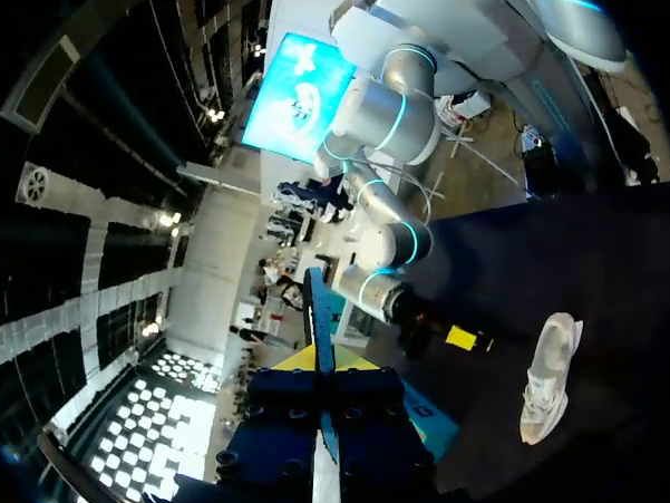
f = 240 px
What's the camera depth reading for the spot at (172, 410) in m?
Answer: ~4.85 m
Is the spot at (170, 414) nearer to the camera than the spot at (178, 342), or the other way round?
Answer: the spot at (170, 414)
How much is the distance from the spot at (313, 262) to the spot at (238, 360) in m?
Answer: ~5.15 m
